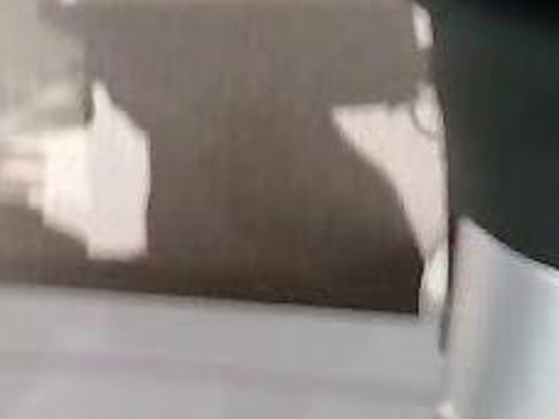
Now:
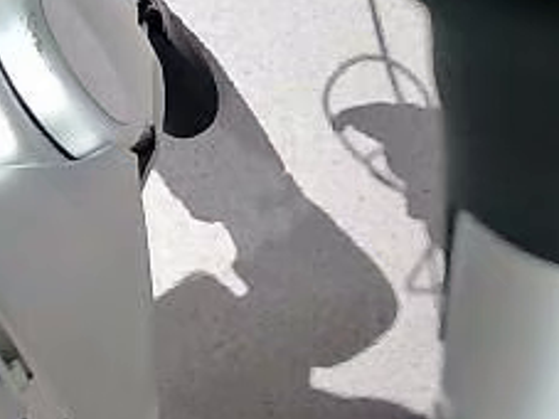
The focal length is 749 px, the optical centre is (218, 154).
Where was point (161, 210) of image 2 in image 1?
out of view
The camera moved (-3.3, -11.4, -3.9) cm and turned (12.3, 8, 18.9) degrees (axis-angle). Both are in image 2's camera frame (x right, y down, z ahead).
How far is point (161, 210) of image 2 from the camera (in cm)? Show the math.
Same point in image 1: out of view, so can't triangulate
Estimated depth ≈ 72.0 cm
